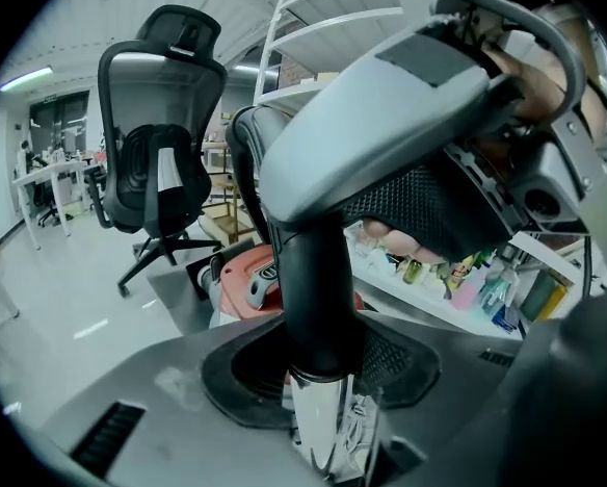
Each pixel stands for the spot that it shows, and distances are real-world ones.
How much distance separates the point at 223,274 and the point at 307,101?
1030 mm

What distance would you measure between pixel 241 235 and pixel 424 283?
1.030 m

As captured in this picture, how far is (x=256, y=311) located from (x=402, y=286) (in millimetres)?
686

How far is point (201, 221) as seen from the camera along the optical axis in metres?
1.074

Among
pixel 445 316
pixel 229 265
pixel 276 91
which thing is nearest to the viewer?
pixel 229 265

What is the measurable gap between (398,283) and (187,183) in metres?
1.029

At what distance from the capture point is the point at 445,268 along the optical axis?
0.635 m

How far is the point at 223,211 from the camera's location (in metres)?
1.391

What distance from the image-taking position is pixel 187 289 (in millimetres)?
305

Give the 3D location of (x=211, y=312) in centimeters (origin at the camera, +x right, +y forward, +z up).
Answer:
(-22.5, 34.4, -16.9)

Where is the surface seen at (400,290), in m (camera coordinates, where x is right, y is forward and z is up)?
(0.439, 0.629, -0.222)

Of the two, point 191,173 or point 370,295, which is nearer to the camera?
point 191,173

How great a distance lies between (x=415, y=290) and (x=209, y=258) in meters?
0.791

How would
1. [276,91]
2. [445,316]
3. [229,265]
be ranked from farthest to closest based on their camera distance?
[276,91]
[445,316]
[229,265]

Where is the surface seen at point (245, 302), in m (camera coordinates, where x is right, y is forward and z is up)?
(-0.084, 0.216, -0.085)

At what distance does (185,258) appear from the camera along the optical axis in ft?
2.980

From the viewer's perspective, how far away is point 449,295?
557 mm

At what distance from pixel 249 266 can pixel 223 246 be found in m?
0.811

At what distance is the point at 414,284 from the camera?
63.7cm

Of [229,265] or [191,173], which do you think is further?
[191,173]

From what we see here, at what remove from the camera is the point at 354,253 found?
32.37 inches

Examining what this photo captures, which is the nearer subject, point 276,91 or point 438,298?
point 438,298

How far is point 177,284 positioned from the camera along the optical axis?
29.4cm
